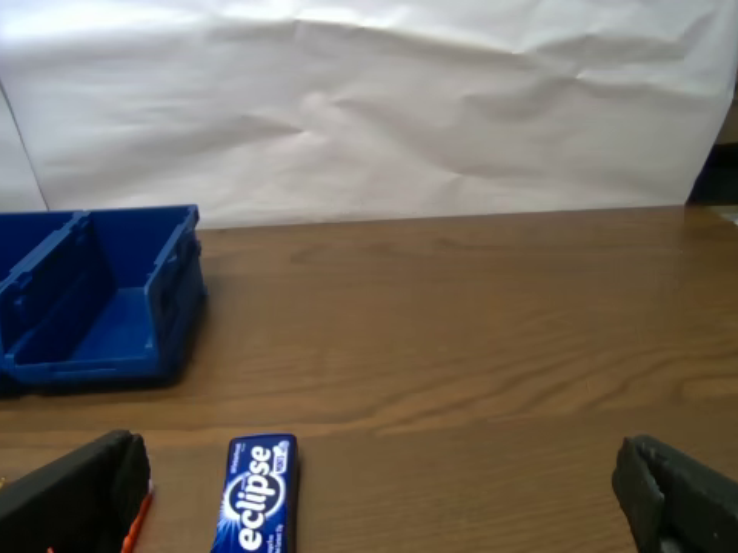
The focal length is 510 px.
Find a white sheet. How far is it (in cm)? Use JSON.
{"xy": [360, 108], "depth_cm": 55.8}
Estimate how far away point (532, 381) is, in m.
0.372
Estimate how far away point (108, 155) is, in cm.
54.1
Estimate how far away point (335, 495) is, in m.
0.286
